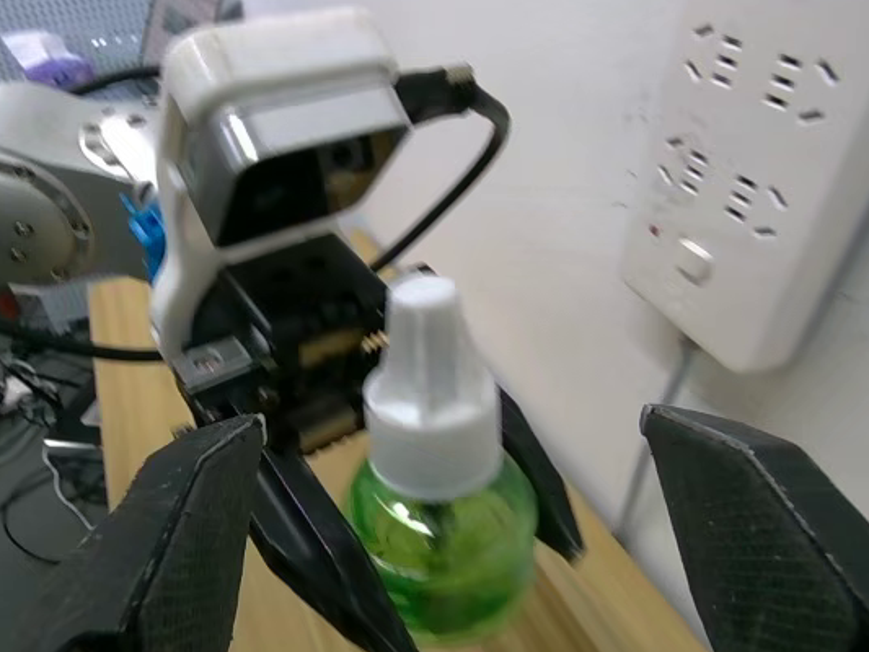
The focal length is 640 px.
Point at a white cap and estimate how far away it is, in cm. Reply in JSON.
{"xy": [432, 403], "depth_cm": 12.1}
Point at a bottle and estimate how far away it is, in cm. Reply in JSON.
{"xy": [441, 509], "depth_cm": 13.1}
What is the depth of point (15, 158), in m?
0.206
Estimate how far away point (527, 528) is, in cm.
14.0
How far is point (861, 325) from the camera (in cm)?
22.9
